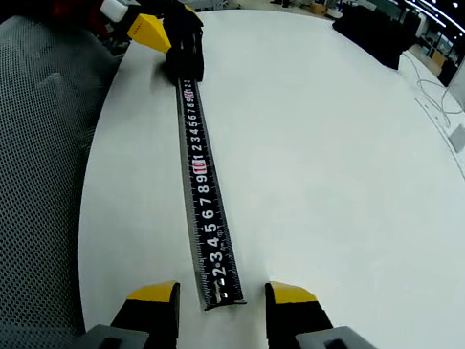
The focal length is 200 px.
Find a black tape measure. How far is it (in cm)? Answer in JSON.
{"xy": [210, 235], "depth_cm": 13.8}
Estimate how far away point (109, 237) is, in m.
0.149
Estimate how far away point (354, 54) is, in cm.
31.1
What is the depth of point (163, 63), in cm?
26.4
